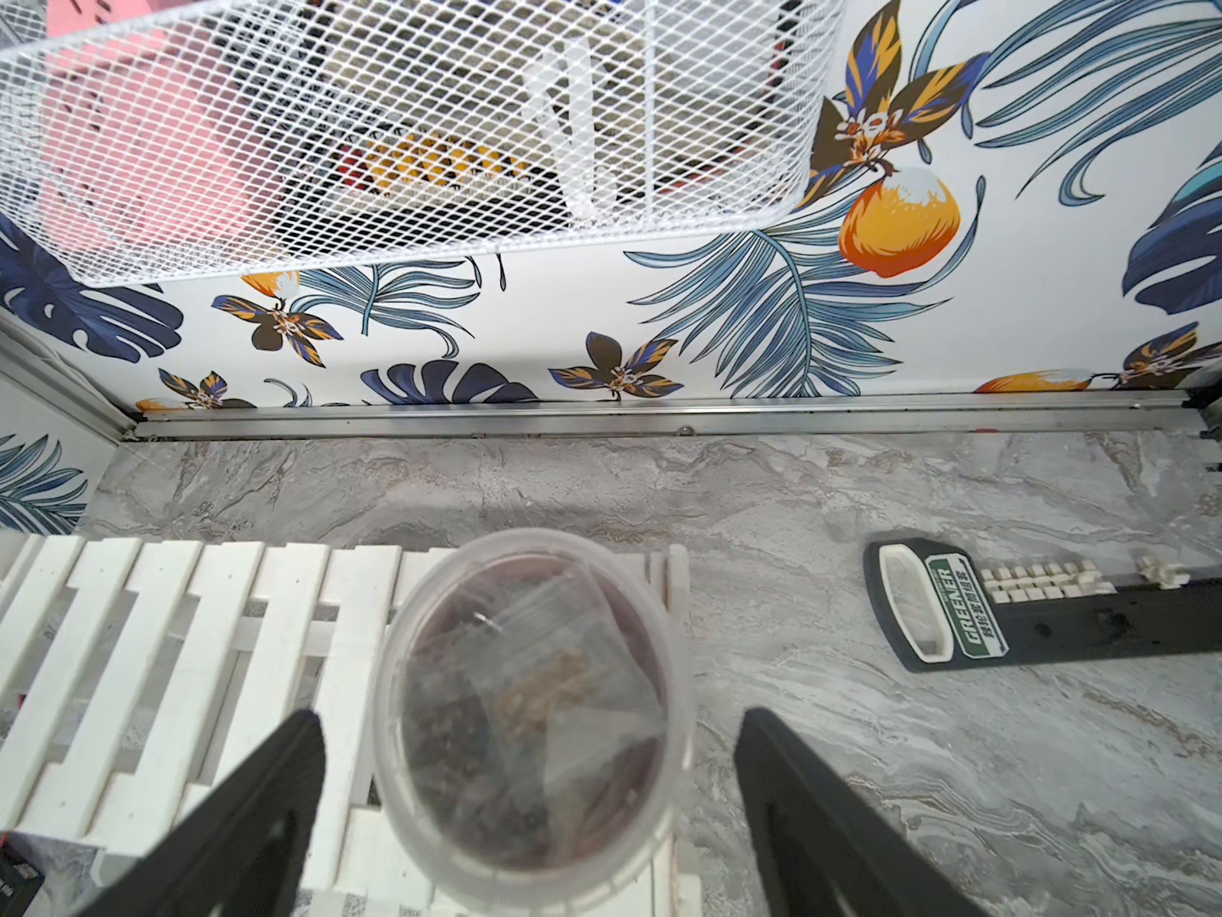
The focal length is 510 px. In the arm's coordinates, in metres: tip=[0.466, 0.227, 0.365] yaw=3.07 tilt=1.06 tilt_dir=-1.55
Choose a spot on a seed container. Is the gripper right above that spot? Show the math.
Seed container: at (529, 697)
Going straight down, the gripper lands at: (545, 746)
Gap right in the image: about -0.004 m
Gap up in the image: about 0.009 m
Image right, in the arm's axes = (cos(yaw), sin(yaw)) = (cos(3.07), sin(3.07)) = (-0.997, 0.072)
Image up, in the arm's axes = (-sin(yaw), cos(yaw)) = (-0.072, -0.997)
Move = gap right * image right + gap up * image up = -0.004 * (-0.997, 0.072) + 0.009 * (-0.072, -0.997) = (0.003, -0.009) m
Target = tip + move = (0.466, 0.227) + (0.003, -0.009) = (0.469, 0.218) m
Length of the move = sqrt(0.003^2 + (-0.009)^2) = 0.009 m
Lined up (within 0.02 m)? 0.009 < 0.02, so yes
